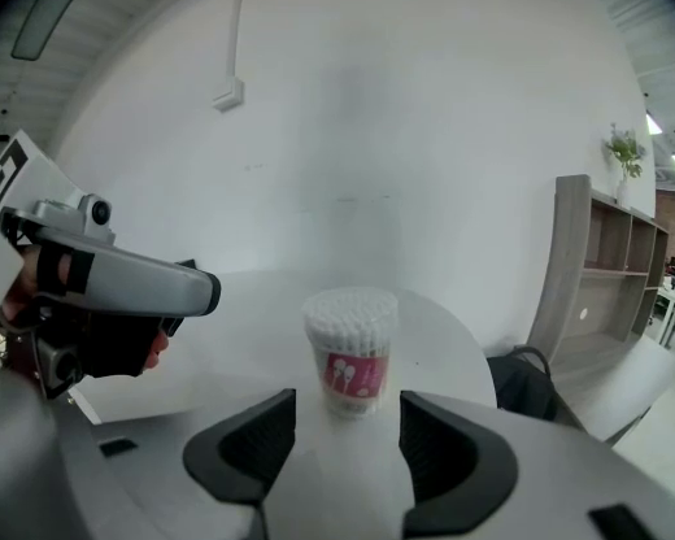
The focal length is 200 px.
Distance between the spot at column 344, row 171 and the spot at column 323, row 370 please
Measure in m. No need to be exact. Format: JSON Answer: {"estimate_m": 0.50}
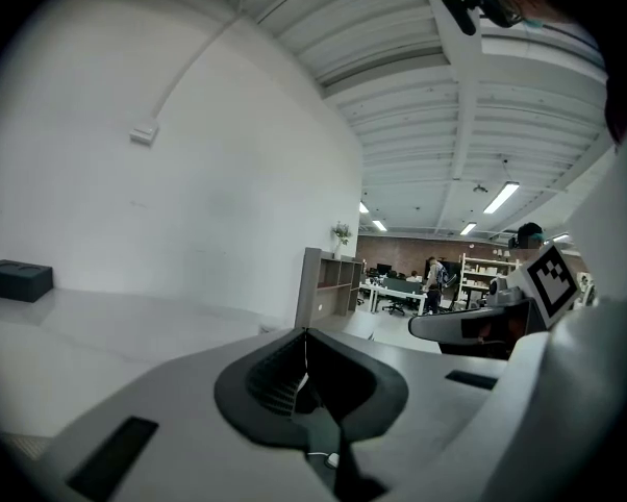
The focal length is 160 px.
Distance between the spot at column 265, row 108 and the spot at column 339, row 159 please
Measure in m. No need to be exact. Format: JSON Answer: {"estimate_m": 0.89}
